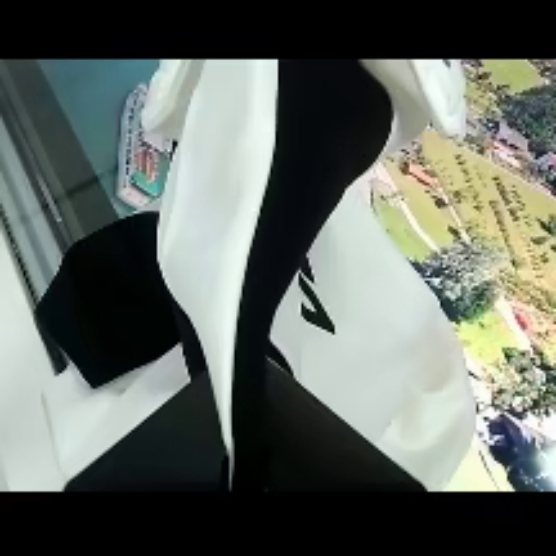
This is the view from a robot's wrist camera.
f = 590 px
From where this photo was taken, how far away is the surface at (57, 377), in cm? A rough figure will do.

49 cm

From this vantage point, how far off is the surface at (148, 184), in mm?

589 mm

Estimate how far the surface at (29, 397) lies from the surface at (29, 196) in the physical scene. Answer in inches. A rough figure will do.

9 in

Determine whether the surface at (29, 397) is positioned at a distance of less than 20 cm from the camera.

no

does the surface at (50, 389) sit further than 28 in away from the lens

no

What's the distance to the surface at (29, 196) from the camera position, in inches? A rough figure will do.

24 in

